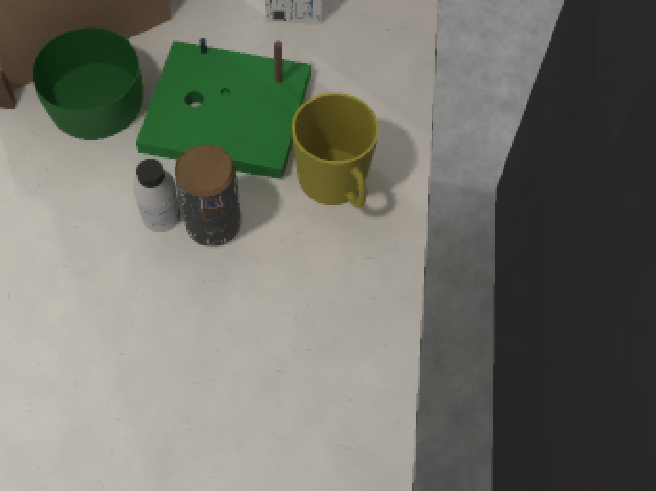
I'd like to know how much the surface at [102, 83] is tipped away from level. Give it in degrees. 0
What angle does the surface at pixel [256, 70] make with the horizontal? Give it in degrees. 0
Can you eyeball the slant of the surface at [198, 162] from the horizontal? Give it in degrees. 0
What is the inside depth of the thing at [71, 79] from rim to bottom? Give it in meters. 0.06
